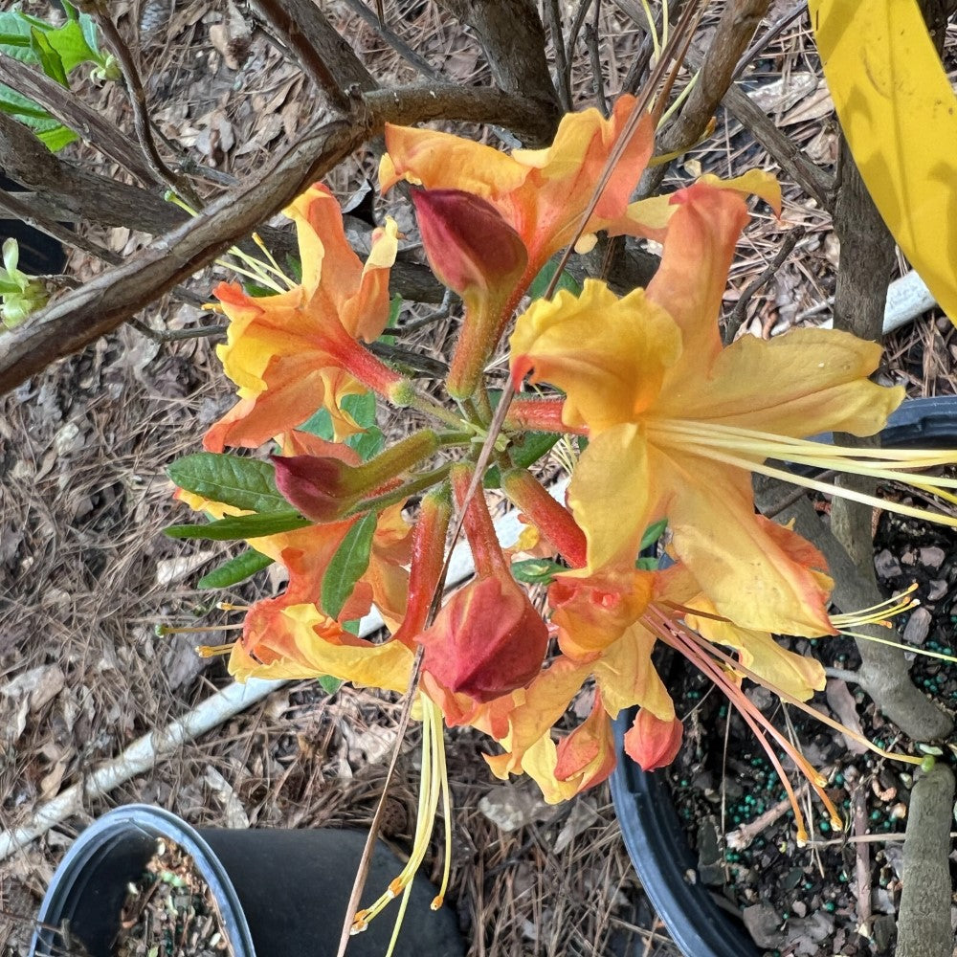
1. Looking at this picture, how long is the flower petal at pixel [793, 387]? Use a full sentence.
Measured end to end, the flower petal at pixel [793, 387] is approximately 0.029 m.
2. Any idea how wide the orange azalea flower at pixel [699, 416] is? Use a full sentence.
The orange azalea flower at pixel [699, 416] measures 0.054 m across.
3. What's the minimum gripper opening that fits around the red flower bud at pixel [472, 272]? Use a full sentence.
In reality, the red flower bud at pixel [472, 272] is 0.012 m wide.
